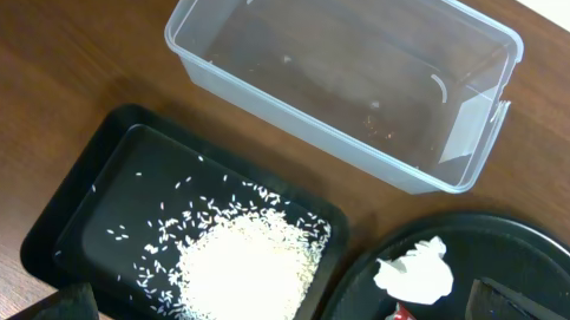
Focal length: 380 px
For alignment with the round tray at (500, 250), the direction of travel is right.
Laterally, the white tissue at (414, 278) lies away from the gripper tips by 12.8 centimeters right.
The approach-axis offset between the TCP and the round tray at (500, 250) is 27.5 centimeters.
